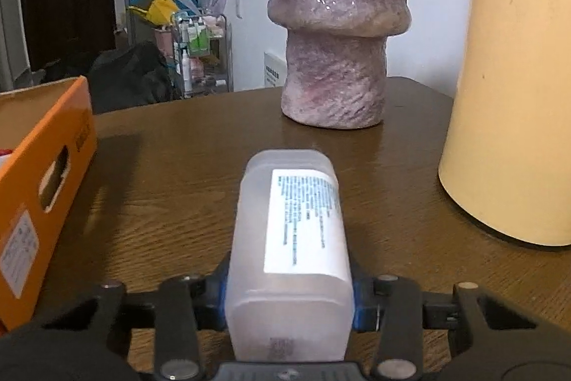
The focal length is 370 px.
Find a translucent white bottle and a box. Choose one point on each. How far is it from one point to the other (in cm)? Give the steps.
Translucent white bottle: at (289, 305), depth: about 9.3 cm
Box: at (11, 257), depth: about 14.0 cm
Gap across the image: about 13.7 cm
Depth gap = 14.0 - 9.3 = 4.7 cm
Distance = sqrt(gap across the image^2 + depth gap^2) = sqrt(13.7^2 + 4.7^2) = 14.5 cm
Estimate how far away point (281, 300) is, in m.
0.09
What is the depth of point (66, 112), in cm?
23.3
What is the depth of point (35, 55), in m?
3.57
